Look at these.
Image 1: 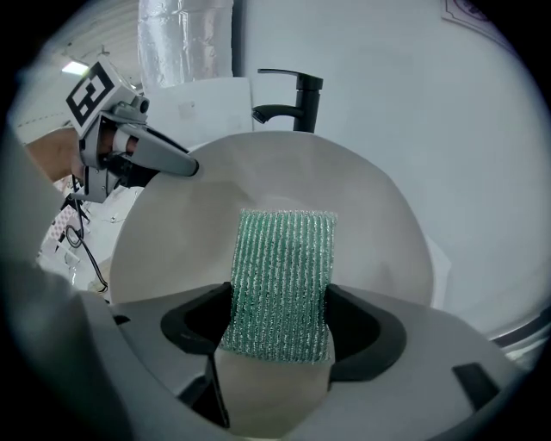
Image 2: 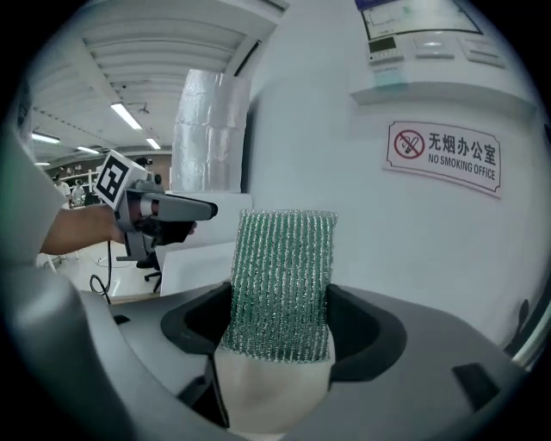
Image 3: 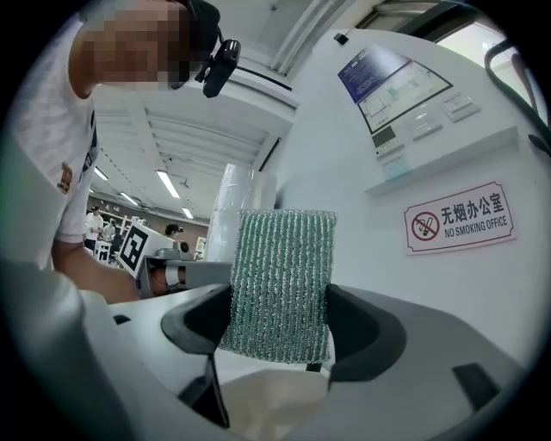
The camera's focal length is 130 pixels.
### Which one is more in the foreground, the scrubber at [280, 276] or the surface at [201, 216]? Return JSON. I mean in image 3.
{"result": "scrubber at [280, 276]"}

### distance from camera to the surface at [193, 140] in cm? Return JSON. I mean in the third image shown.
{"result_cm": 158.5}

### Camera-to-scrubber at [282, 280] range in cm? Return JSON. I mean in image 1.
{"result_cm": 8.1}

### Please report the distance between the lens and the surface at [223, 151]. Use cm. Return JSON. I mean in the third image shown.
{"result_cm": 182.3}

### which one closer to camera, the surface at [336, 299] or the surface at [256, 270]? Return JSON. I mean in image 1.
{"result": "surface at [336, 299]"}

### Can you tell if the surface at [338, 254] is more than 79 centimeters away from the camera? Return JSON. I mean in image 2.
{"result": false}

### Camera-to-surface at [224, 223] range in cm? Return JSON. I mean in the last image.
{"result_cm": 67.4}

